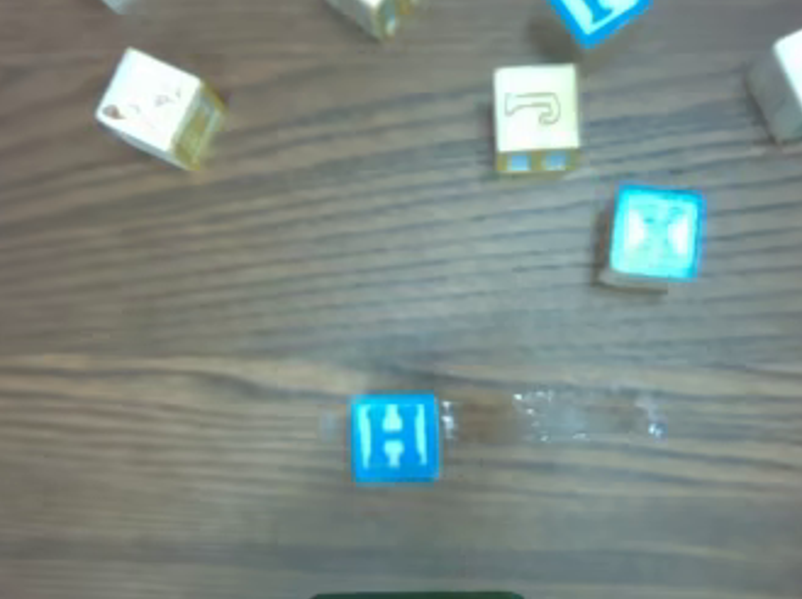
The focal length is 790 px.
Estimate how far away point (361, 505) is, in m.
0.31
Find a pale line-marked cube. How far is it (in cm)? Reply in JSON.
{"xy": [159, 108], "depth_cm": 28.7}
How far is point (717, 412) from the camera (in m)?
0.30
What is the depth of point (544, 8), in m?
0.31
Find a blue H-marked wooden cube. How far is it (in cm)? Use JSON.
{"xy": [659, 215], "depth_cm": 27.3}
